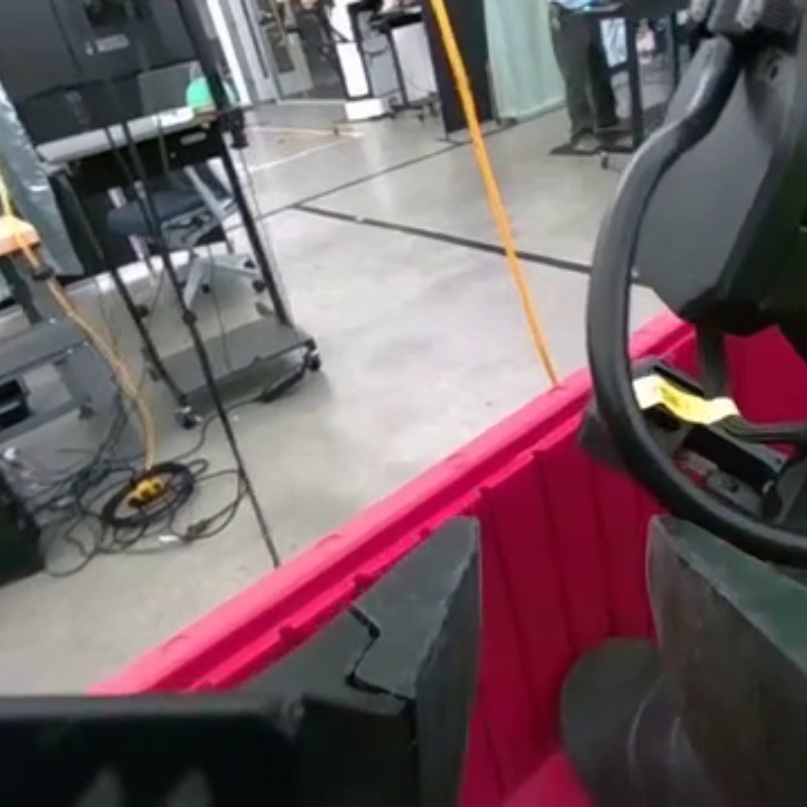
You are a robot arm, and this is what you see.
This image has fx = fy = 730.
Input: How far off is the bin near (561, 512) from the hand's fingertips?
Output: approx. 24.1 cm
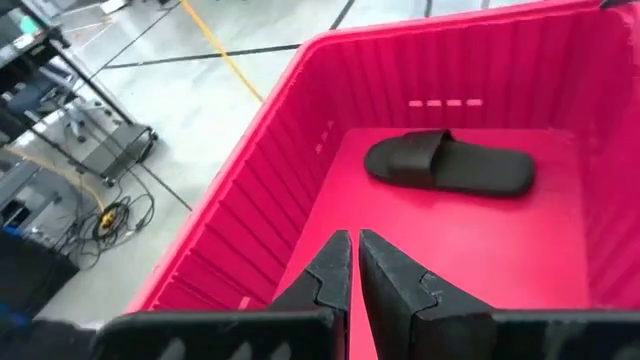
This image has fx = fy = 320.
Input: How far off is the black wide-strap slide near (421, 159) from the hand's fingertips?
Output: approx. 41.3 cm
